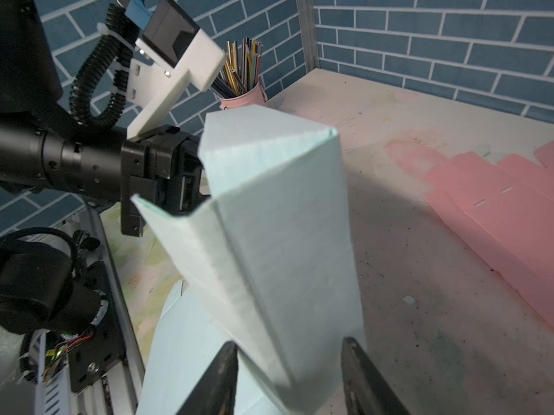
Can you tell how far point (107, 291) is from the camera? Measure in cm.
39.7 centimetres
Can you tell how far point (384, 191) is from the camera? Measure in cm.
38.7 centimetres
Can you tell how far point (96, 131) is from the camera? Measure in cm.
17.5 centimetres
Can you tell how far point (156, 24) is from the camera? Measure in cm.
15.9 centimetres
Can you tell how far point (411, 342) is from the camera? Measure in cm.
25.1 centimetres
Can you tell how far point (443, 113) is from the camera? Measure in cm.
46.8 centimetres
